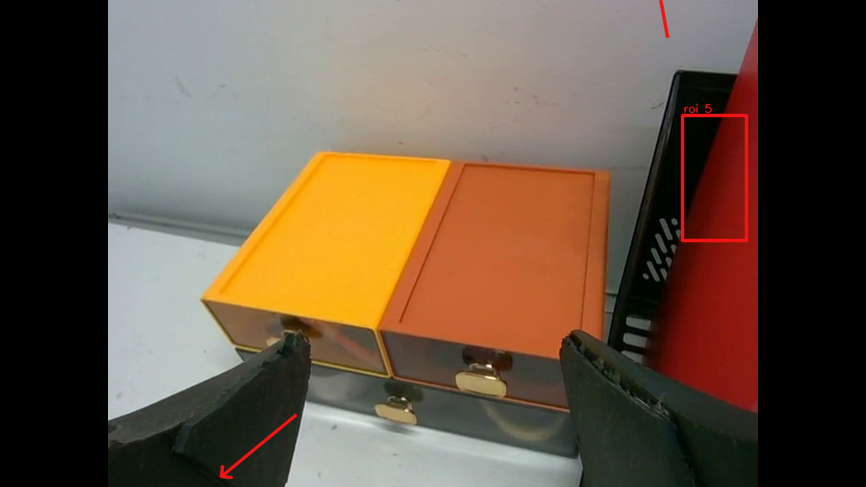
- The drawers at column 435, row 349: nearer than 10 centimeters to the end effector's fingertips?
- no
